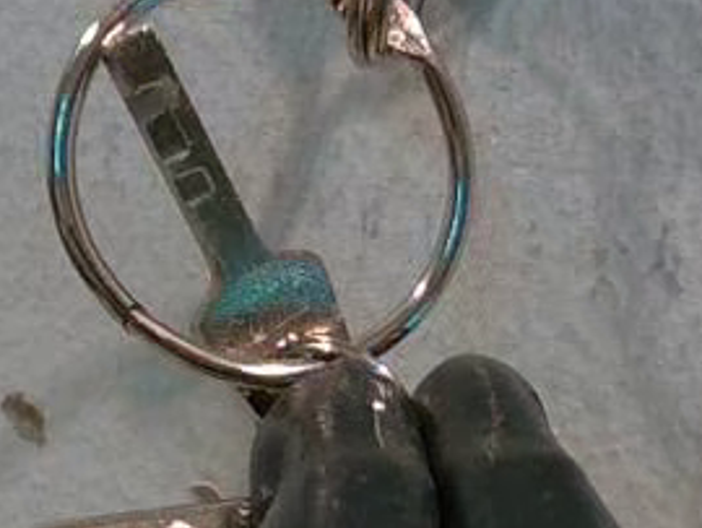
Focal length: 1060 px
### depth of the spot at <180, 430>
0.137 m.

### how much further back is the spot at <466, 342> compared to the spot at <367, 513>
0.049 m.

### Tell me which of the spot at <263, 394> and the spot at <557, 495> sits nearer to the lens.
The spot at <557, 495>.

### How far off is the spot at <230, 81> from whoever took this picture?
0.128 m.

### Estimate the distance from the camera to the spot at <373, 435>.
0.097 m.

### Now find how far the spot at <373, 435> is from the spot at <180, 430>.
0.047 m.

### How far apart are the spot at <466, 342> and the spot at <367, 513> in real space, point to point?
0.051 m.

